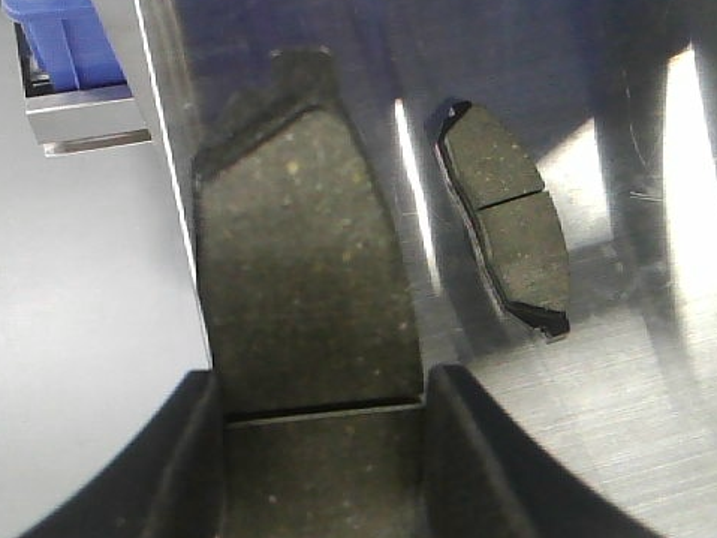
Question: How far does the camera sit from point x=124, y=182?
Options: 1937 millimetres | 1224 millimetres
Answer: 1224 millimetres

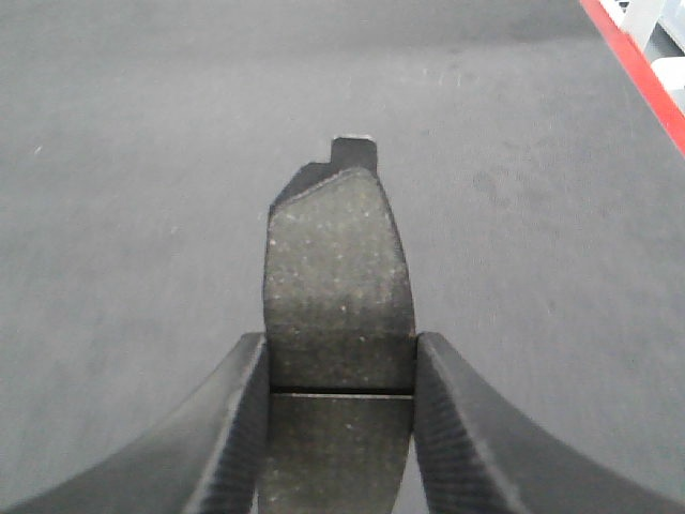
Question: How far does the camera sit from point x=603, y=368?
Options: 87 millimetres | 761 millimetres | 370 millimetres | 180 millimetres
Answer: 370 millimetres

